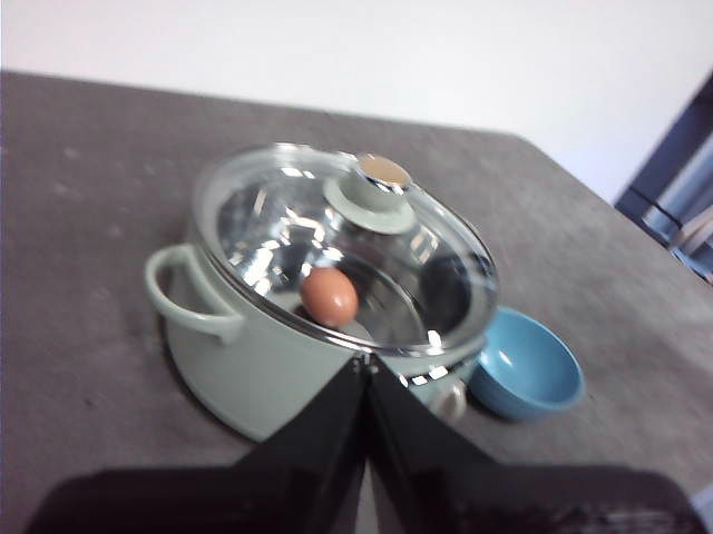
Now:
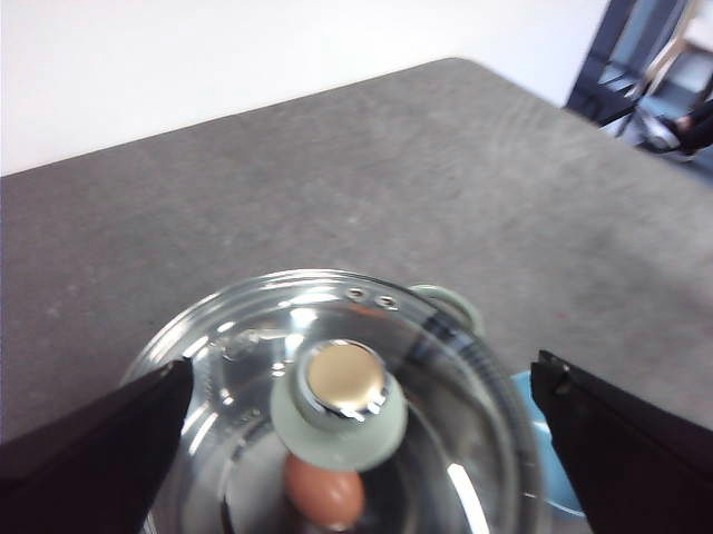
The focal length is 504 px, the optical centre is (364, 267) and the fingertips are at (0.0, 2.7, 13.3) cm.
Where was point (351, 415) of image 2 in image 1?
[381, 186]
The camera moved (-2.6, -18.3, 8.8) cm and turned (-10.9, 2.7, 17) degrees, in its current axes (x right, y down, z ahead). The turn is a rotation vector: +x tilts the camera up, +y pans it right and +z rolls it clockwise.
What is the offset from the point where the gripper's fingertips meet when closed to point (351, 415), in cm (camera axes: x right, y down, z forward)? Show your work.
Match in image 1: (381, 186)
Lens distortion: small
With the camera's turn undone = (381, 186) rotated by (10.9, -2.7, -17) degrees = (317, 87)
Shift in y = 87 - 415 = -328 px
Pixels from centre = 87 - 267 = -180 px
Depth = (focal length · move down - pixels from centre · move ahead) / shift = (504 · (-18.3) - (-180) · 8.8) / (-328) = (-9223.2 - (-1584)) / (-328) = -7639.2 / (-328) = 23.3 cm
Right of the camera = (x - centre x) · depth / focal length = (351 - 364) · 23.3 / 504 = -0.6 cm
Down from the camera = (y - centre y) · depth / focal length = (415 - 267) · 23.3 / 504 = 6.8 cm
From the fingertips = (right, down, depth) - fingertips = (-0.6, 6.8, 23.3) - (0.0, 2.7, 13.3) = (-0.6, 4.1, 10.0) cm
Between the fingers? no
